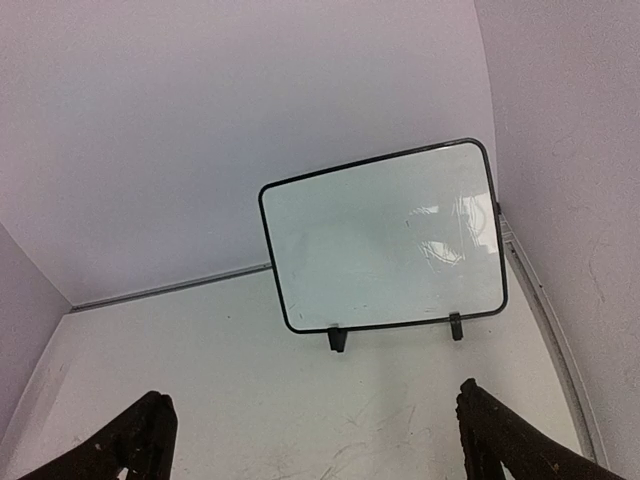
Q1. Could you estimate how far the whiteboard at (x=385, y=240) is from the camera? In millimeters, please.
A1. 404 mm

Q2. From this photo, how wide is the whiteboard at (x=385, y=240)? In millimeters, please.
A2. 205 mm

